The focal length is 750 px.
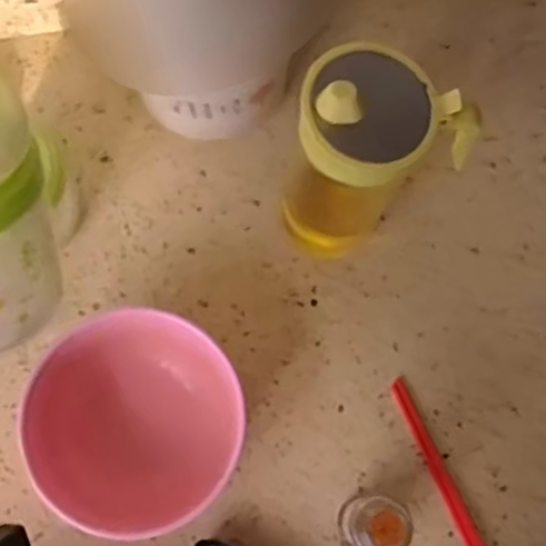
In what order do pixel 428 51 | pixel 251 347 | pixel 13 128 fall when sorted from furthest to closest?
pixel 428 51, pixel 251 347, pixel 13 128

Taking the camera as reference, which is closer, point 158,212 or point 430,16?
point 158,212

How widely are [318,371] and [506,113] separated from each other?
0.288m

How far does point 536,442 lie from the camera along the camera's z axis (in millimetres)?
597

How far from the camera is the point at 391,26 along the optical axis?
2.219 feet

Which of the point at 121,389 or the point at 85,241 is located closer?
the point at 121,389

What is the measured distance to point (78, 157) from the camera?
0.627 metres

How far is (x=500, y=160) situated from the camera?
0.661 meters

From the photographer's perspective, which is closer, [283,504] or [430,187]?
[283,504]

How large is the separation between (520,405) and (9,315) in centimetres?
42.5

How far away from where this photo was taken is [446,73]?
2.206 feet

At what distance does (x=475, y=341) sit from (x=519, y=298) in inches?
2.06

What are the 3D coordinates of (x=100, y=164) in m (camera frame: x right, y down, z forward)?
(-0.146, -0.092, 0.626)

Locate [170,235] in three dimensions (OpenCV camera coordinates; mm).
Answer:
(-85, -31, 616)

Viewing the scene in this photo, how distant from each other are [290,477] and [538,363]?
0.219 meters

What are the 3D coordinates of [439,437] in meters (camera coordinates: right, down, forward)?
(0.129, 0.128, 0.592)

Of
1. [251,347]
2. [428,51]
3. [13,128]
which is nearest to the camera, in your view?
[13,128]

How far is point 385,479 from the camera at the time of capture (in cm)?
58.0

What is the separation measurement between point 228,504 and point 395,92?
1.054 ft

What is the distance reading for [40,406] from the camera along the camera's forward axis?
51.2 cm

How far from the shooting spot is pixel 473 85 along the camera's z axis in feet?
2.217

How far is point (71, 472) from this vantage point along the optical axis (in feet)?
1.732

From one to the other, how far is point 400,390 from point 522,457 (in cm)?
10.6
